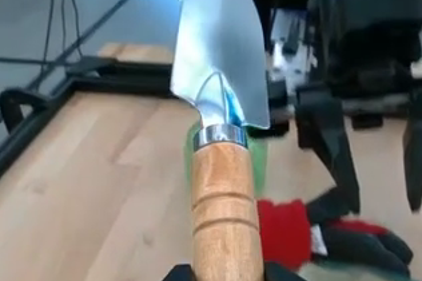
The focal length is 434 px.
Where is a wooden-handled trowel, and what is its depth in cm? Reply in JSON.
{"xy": [222, 159], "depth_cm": 11.2}
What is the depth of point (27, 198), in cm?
48.0
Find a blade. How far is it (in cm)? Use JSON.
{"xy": [218, 51], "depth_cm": 13.3}
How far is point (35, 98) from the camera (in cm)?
59.0
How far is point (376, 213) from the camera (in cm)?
43.6
